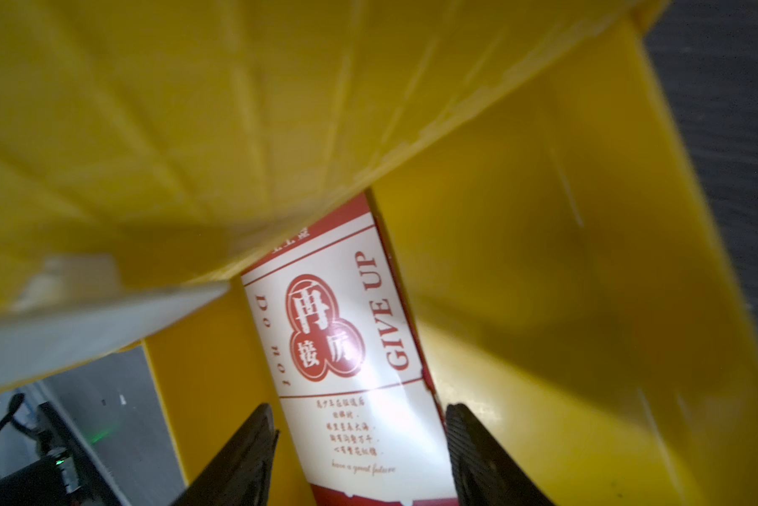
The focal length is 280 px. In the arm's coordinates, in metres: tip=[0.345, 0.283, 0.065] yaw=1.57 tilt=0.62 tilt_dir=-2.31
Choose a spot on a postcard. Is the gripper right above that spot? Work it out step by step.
Postcard: at (349, 350)
Where the gripper would land: (414, 362)
Error right in the image ≈ -0.035 m
Error up in the image ≈ -0.001 m
Image right, in the arm's axes = (cos(yaw), sin(yaw)) = (cos(1.57), sin(1.57)) = (0.001, 1.000)
Image up, in the arm's axes = (-sin(yaw), cos(yaw)) = (-1.000, 0.001)
Move = error right * image right + error up * image up = -0.035 * (0.001, 1.000) + (-0.001) * (-1.000, 0.001) = (0.001, -0.035) m
Goal = tip + move = (0.345, 0.283) + (0.001, -0.035) = (0.346, 0.248) m
Length of the move = sqrt(0.001^2 + (-0.035)^2) = 0.035 m
Lined up (within 0.02 m)? 0.035 >= 0.02, so no
